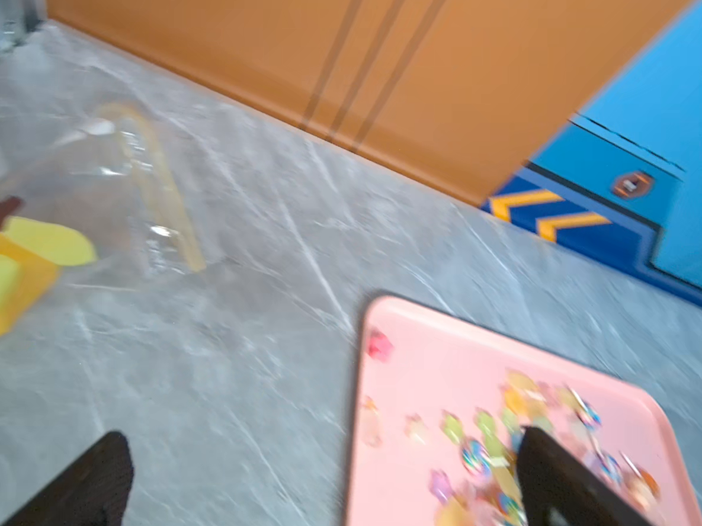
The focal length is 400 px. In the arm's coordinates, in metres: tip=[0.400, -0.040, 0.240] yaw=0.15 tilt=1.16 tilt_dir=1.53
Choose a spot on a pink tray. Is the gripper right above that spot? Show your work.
Pink tray: pixel (447, 366)
Going straight down, the gripper lands at: (193, 514)
Error right in the picture ≈ 0.217 m
Error up in the picture ≈ 0.115 m
Picture right, in the arm's axes = (cos(yaw), sin(yaw)) = (cos(0.15), sin(0.15)) = (0.989, 0.149)
Picture up, in the arm's axes = (-sin(yaw), cos(yaw)) = (-0.149, 0.989)
Move = error right × picture right + error up × picture up = 0.217 × (0.989, 0.149) + 0.115 × (-0.149, 0.989) = (0.197, 0.146) m
New position = tip + move = (0.400, -0.040) + (0.197, 0.146) = (0.597, 0.106) m
Distance to move = √(0.197² + 0.146²) = 0.245 m
Lined up (within 0.02 m)? 0.245 ≥ 0.02, so no
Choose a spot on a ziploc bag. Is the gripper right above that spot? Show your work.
Ziploc bag: pixel (84, 212)
Going straight down, the gripper lands at: (193, 514)
Error right in the picture ≈ -0.127 m
Error up in the picture ≈ 0.193 m
Picture right, in the arm's axes = (cos(yaw), sin(yaw)) = (cos(0.15), sin(0.15)) = (0.989, 0.149)
Picture up, in the arm's axes = (-sin(yaw), cos(yaw)) = (-0.149, 0.989)
Move = error right × picture right + error up × picture up = -0.127 × (0.989, 0.149) + 0.193 × (-0.149, 0.989) = (-0.154, 0.172) m
New position = tip + move = (0.400, -0.040) + (-0.154, 0.172) = (0.246, 0.132) m
Distance to move = √((-0.154)² + 0.172²) = 0.231 m
Lined up (within 0.02 m)? 0.231 ≥ 0.02, so no
